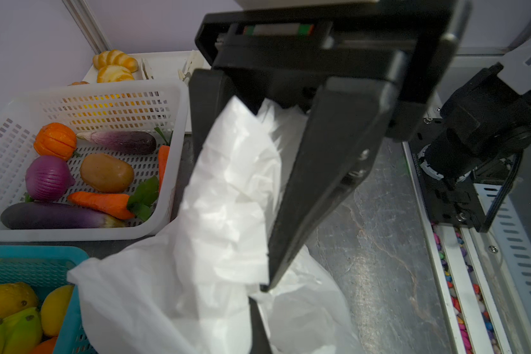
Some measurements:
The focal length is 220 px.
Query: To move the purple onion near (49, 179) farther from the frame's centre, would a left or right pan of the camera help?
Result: right
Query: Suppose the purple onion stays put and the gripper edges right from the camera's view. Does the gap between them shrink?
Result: no
